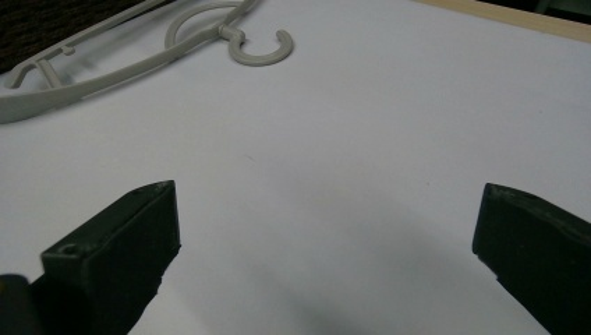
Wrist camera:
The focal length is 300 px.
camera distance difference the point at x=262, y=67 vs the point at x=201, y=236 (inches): 4
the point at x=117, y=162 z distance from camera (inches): 9
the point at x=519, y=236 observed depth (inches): 3
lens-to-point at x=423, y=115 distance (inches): 9
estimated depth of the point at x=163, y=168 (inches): 8
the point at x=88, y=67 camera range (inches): 12
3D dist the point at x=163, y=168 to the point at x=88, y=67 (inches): 7
